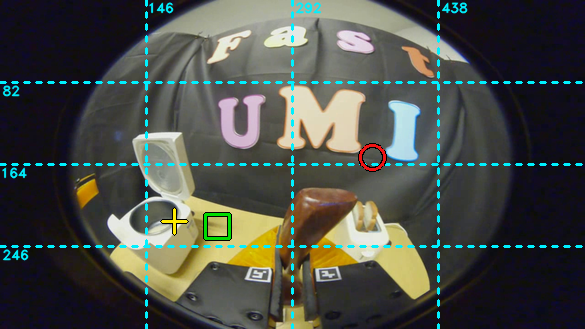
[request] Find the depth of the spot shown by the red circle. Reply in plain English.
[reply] From the viewpoint of this photo, the spot shown by the red circle is 23.8 inches away.
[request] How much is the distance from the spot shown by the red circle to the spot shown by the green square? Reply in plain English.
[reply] The vector from the spot shown by the red circle to the spot shown by the green square has a length of 30.6 inches.
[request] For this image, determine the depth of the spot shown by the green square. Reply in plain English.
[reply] The spot shown by the green square sits 21.3 inches from the camera.
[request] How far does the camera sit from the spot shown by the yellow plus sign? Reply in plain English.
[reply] The spot shown by the yellow plus sign appears at a camera distance of 11.6 inches.
